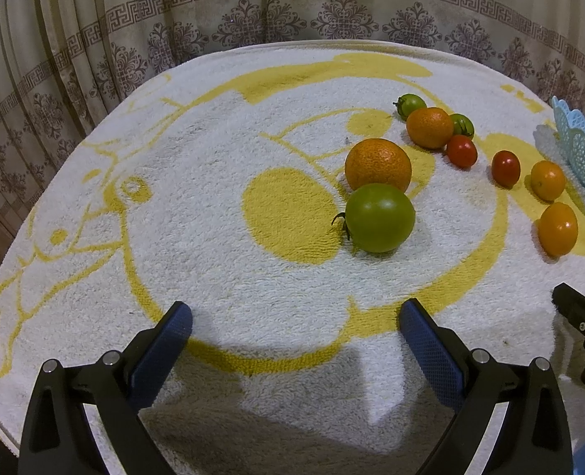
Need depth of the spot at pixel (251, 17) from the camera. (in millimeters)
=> 362 millimeters.
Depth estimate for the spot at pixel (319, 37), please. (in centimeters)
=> 39.7 centimeters.
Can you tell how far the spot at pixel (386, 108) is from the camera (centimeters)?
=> 21.8 centimeters.
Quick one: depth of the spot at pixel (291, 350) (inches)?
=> 4.0 inches.
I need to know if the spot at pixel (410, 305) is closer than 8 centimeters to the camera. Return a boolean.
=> False
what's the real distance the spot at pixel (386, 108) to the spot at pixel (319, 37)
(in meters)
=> 0.329 meters.
